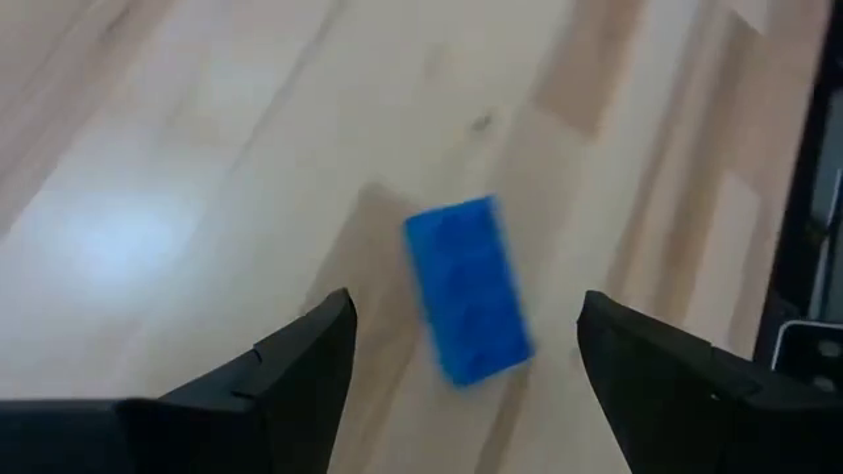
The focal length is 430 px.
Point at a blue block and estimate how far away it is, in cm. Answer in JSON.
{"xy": [455, 242], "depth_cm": 15.5}
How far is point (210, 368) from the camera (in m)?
0.140
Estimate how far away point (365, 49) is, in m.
0.171
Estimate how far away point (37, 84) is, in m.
0.130
